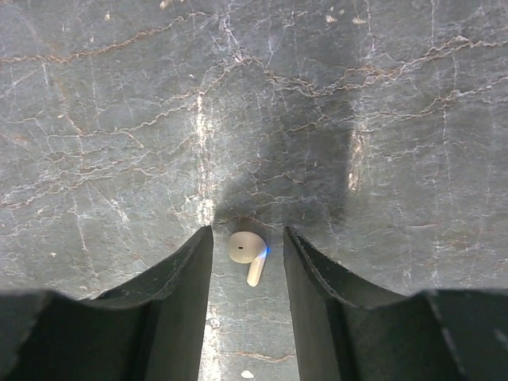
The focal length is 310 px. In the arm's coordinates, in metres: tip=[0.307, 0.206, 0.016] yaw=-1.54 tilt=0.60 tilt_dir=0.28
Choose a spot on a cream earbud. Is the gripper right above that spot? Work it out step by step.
Cream earbud: at (248, 246)
Where the gripper would land: (249, 231)
Gap right in the image ≈ -0.001 m
Gap up in the image ≈ -0.007 m
Image right, in the arm's axes = (cos(yaw), sin(yaw)) = (cos(-1.54), sin(-1.54)) = (0.031, -1.000)
Image up, in the arm's axes = (-sin(yaw), cos(yaw)) = (1.000, 0.031)
Move = gap right × image right + gap up × image up = -0.001 × (0.031, -1.000) + (-0.007) × (1.000, 0.031) = (-0.007, 0.001) m
Target = tip + move = (0.307, 0.206) + (-0.007, 0.001) = (0.300, 0.207) m
Distance to move = √((-0.007)² + 0.001²) = 0.007 m
Lined up (within 0.02 m)? 0.007 < 0.02, so yes
